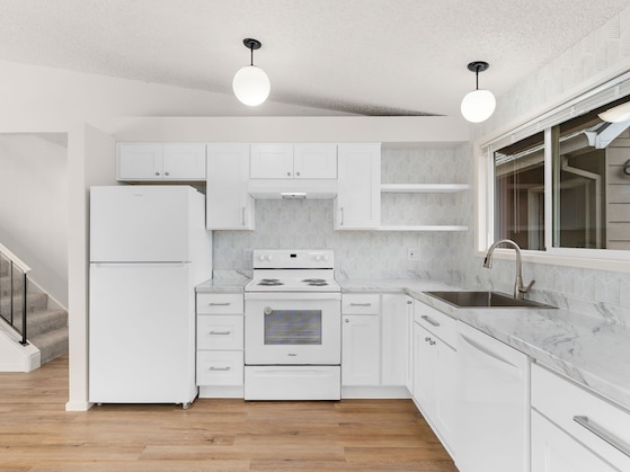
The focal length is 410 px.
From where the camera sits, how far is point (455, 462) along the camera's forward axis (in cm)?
220

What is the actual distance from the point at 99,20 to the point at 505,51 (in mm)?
2508

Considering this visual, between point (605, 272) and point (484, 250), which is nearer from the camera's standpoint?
point (605, 272)

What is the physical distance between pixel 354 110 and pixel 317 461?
2.84 m

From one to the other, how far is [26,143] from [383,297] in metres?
5.04

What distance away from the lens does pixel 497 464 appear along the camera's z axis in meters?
1.69

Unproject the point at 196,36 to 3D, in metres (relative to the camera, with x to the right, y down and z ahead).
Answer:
(-0.78, -1.31, 2.66)

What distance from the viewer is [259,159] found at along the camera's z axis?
137 inches

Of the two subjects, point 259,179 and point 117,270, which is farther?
point 259,179

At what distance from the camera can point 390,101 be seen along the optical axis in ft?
11.2

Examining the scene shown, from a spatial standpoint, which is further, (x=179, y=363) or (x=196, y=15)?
(x=179, y=363)

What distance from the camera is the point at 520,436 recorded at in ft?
4.99

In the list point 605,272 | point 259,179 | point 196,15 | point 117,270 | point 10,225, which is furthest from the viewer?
point 10,225

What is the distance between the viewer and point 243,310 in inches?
124

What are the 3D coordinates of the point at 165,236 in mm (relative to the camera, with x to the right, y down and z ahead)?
(-1095, 0, 2945)

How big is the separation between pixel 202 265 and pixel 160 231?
21.5 inches

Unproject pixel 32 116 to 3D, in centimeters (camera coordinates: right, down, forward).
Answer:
(-259, -109, 364)

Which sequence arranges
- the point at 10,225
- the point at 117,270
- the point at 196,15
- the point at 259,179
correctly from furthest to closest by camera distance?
the point at 10,225 → the point at 259,179 → the point at 117,270 → the point at 196,15

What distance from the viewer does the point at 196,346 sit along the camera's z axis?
10.3 ft

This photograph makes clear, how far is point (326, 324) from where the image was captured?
315cm

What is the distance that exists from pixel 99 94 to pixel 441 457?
3.99 meters

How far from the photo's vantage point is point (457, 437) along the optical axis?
7.17 feet

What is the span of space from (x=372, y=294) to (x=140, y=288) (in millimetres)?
1743
